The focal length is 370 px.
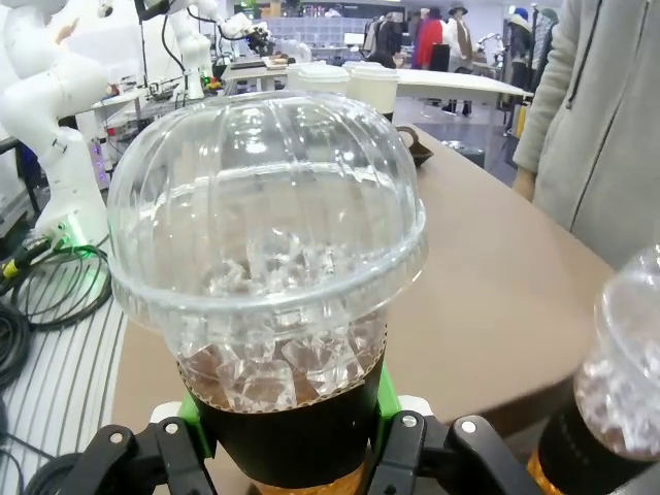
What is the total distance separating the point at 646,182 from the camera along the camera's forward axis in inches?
14.80

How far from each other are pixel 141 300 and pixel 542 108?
2.505 ft

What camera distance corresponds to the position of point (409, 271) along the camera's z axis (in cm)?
9.6

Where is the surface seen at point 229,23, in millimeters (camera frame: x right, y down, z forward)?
(-657, -1520, 2034)

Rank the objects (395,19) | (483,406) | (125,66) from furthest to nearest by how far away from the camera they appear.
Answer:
(395,19) → (125,66) → (483,406)

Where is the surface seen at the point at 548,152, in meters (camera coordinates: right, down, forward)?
(0.405, -0.195, 0.594)

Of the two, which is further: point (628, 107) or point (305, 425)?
point (628, 107)

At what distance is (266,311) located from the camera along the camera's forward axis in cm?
7.9

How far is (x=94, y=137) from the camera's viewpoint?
2220 millimetres

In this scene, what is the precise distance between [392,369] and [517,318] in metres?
0.148

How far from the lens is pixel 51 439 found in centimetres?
33.9

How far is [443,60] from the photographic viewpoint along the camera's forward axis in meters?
5.040

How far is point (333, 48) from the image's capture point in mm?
5885

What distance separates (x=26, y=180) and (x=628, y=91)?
3.995 m

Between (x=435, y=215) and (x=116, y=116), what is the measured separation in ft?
9.164

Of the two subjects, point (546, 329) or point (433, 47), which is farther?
point (433, 47)

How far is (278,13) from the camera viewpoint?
5.397m

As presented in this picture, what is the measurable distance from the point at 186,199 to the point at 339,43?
6914mm

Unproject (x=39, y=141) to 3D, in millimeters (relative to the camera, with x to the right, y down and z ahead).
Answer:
(-561, -222, 538)

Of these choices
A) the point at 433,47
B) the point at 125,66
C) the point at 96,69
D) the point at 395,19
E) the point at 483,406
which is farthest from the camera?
the point at 395,19

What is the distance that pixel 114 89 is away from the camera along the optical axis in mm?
1941

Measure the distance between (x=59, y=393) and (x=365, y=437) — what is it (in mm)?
499
